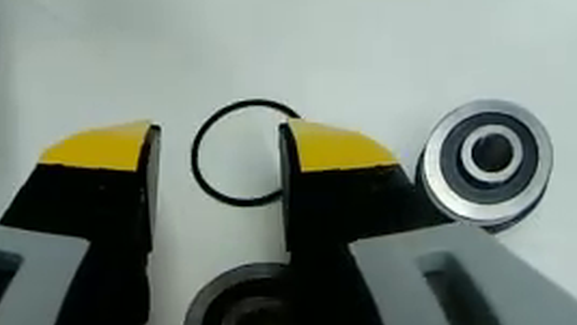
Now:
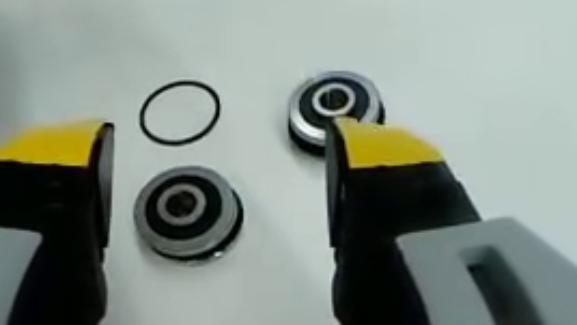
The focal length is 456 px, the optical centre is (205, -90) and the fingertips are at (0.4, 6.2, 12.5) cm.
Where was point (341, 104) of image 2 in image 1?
[505, 158]
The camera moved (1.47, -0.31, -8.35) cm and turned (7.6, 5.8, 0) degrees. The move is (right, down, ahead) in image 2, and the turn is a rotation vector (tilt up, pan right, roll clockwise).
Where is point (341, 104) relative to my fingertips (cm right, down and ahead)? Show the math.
Same point in image 1: (505, 158)
Lens distortion: too large to triangulate
Depth ≈ 17.9 cm
Right of the camera ≈ 5.9 cm
Down from the camera ≈ 8.4 cm
Offset = (right, down, depth) - fingertips = (5.9, 8.4, 17.9) - (0.4, 6.2, 12.5) = (5.5, 2.2, 5.4) cm
Would closing now pinch that exact spot? no
